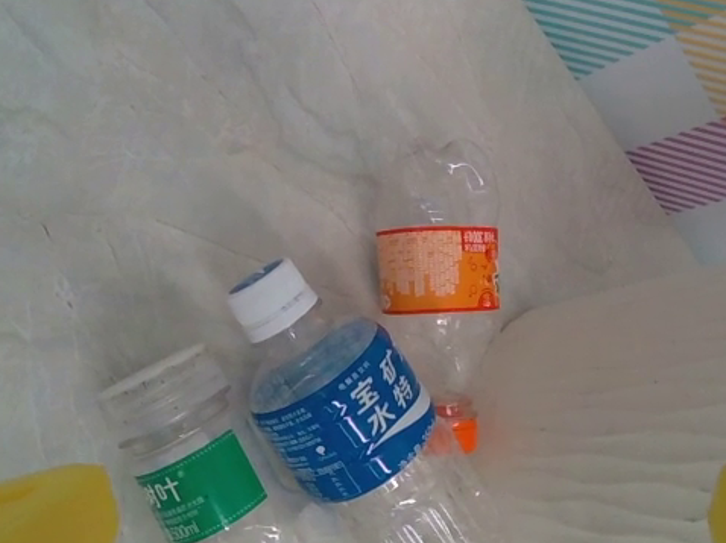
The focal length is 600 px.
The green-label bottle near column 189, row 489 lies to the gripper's left.
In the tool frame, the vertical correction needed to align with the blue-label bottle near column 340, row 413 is 7 centimeters down.
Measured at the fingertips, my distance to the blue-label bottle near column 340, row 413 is 12 centimeters.
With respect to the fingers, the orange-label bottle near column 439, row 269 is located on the right.
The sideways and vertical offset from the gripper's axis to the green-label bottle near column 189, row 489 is 7 centimeters left and 7 centimeters down.
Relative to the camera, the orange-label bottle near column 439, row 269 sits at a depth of 28 centimeters.
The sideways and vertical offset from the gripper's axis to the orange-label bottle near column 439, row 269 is 1 centimeter right and 5 centimeters down.
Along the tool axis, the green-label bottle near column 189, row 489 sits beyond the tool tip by 7 centimeters.
